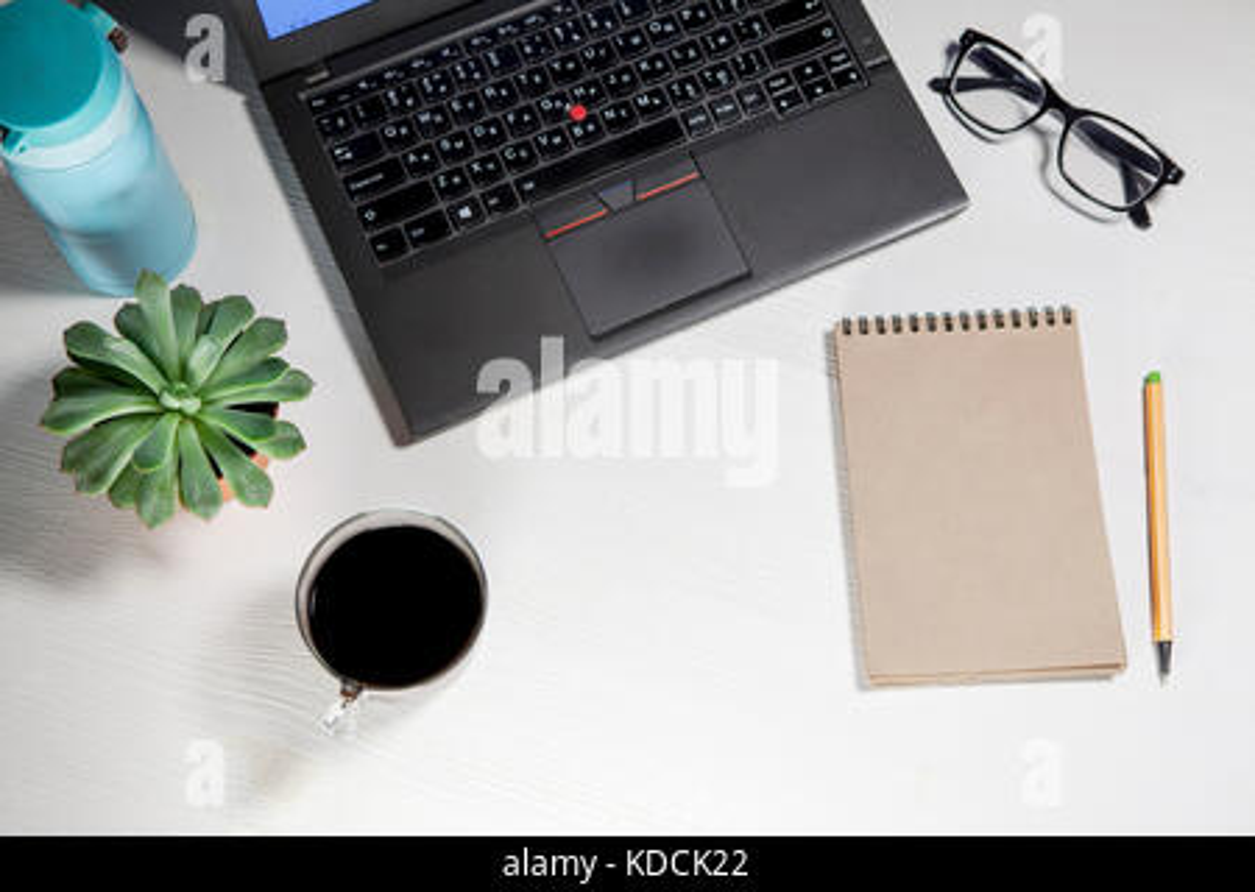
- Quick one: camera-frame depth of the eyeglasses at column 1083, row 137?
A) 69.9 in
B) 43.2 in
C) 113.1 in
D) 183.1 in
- B
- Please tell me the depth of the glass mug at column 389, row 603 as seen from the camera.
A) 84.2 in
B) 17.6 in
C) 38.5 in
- C
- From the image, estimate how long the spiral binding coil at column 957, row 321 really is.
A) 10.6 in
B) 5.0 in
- B
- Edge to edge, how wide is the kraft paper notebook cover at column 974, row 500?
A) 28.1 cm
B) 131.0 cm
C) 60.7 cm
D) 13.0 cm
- D
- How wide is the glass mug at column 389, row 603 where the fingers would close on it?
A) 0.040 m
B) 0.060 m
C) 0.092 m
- C
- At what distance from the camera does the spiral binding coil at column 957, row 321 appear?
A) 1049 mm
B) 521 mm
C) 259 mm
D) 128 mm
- A
